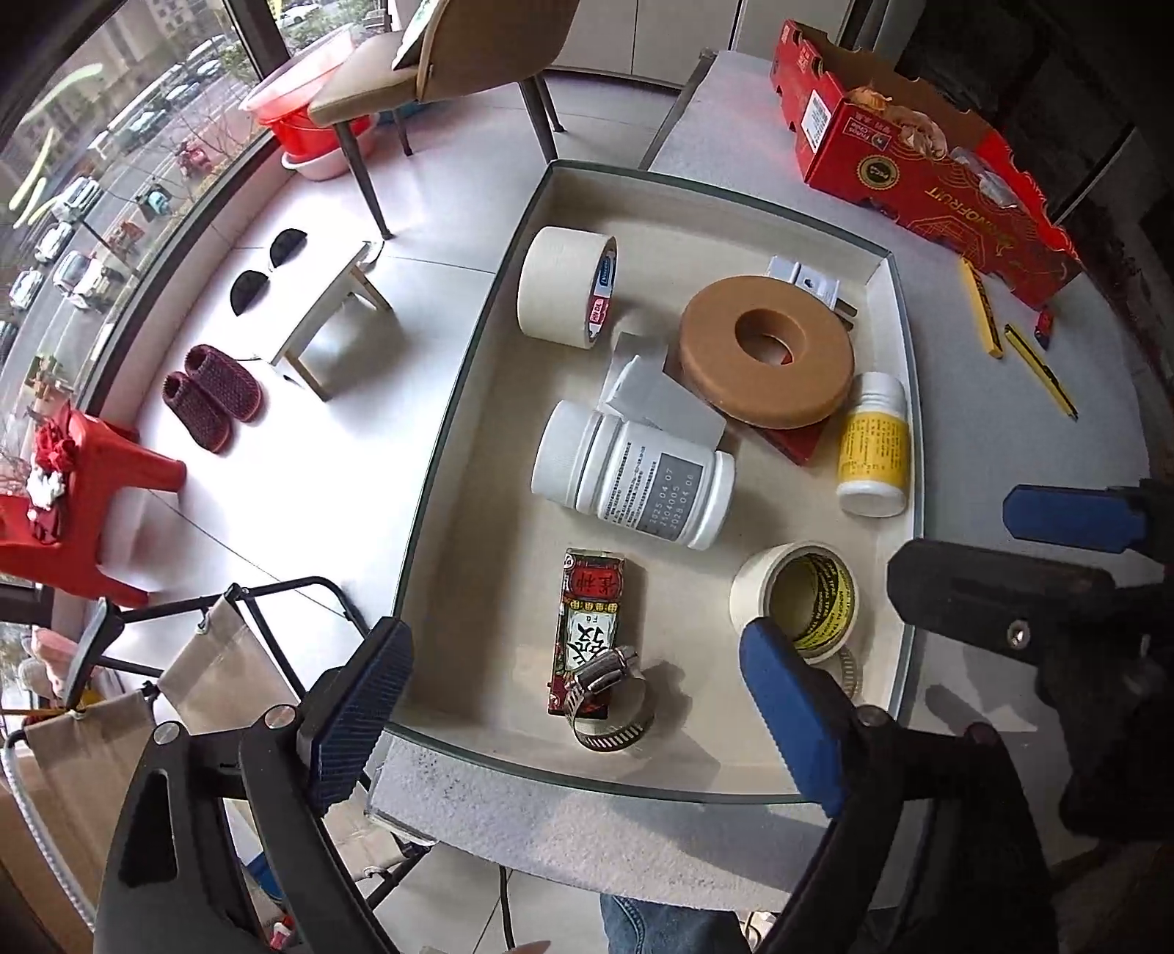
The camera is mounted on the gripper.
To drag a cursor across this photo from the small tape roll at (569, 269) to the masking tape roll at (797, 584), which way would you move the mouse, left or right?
Right

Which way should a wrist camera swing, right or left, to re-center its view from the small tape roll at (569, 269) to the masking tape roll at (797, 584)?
Right

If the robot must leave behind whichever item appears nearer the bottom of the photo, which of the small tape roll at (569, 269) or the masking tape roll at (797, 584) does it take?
The small tape roll

